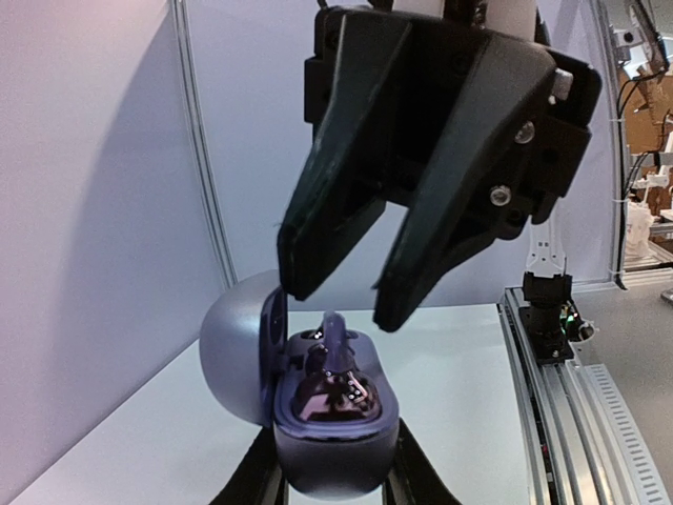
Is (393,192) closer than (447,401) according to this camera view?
Yes

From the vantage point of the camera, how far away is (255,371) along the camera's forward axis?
0.069 meters

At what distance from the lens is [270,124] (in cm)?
84.6

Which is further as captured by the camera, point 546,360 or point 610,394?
point 546,360

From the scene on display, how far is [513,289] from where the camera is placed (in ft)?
2.585

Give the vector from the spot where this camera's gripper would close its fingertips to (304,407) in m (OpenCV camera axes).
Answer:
(-0.006, -0.021, -0.026)

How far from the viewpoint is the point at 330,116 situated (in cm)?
7.3

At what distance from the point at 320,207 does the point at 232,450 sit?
0.516m

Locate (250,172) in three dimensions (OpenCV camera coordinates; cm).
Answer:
(-21.5, -19.5, 90.1)

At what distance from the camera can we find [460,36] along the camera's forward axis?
0.284 feet

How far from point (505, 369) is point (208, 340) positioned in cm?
57.8

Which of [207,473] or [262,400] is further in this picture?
[207,473]

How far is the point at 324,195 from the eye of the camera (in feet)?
0.208

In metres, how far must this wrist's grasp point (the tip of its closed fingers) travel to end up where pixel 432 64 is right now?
0.111

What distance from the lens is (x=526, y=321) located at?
0.621 metres

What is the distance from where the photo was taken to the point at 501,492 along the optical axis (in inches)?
12.20

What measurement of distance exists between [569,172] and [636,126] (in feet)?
2.604

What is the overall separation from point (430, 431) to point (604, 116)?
0.738m

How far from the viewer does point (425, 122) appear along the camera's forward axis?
0.112 meters

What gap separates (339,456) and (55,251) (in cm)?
65.3

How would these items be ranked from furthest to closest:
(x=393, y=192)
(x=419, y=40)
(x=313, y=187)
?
(x=393, y=192)
(x=419, y=40)
(x=313, y=187)

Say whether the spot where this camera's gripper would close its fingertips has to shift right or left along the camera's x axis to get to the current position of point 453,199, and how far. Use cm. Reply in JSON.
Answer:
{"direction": "right", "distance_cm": 2.2}

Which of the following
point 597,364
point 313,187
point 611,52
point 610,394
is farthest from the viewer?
point 611,52

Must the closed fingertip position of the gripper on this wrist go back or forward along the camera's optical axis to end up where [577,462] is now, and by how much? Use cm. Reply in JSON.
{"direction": "forward", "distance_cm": 21.4}

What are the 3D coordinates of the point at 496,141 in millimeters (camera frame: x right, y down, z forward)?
(34, -22, 67)

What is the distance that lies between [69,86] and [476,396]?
899mm

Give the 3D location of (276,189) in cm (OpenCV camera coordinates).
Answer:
(-14.6, -14.6, 89.5)
